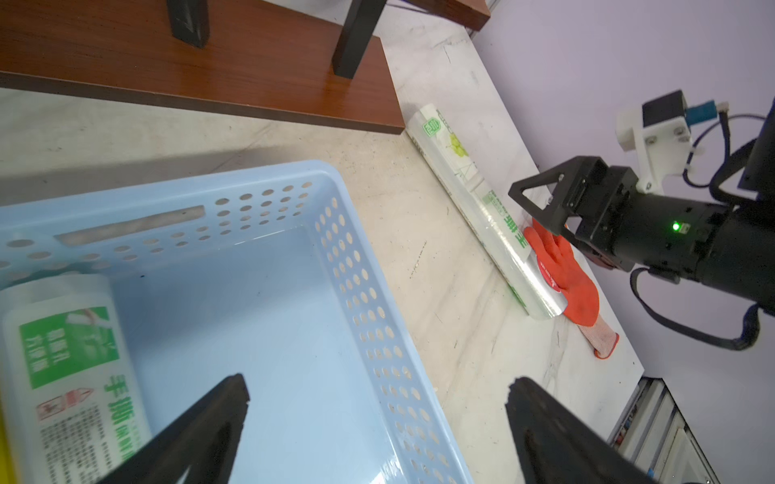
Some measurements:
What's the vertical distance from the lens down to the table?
0.258 m
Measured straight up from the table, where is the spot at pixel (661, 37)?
0.207 m
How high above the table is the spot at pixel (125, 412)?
0.041 m
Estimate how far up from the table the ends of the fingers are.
0.162 m
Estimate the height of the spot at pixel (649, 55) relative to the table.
0.188 m
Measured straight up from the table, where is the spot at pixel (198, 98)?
0.016 m
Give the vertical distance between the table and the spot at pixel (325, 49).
0.017 m
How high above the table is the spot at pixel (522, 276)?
0.034 m
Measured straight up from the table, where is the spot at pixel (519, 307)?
0.000 m
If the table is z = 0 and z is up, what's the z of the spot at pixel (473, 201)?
0.040 m
